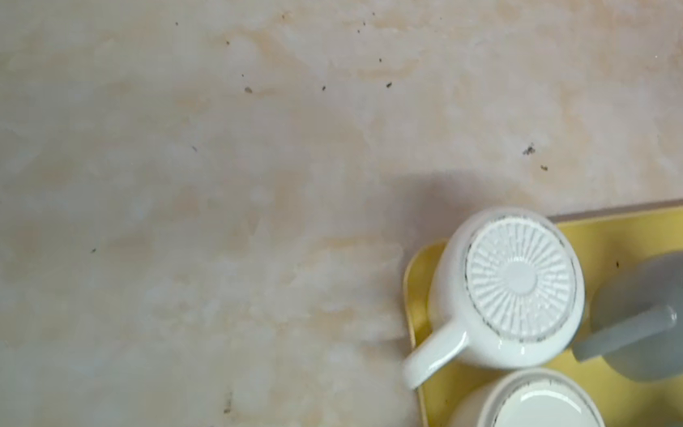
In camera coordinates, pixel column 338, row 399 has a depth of 38 centimeters.
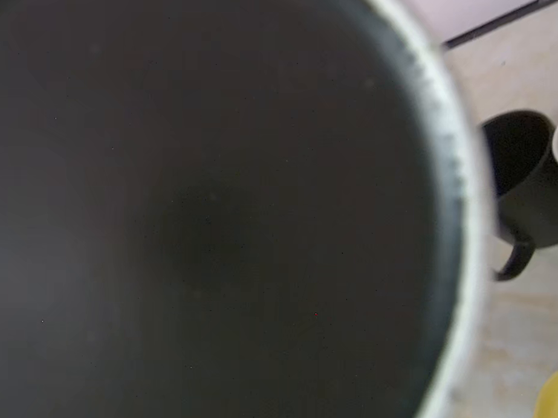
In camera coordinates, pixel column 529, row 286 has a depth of 44 centimeters.
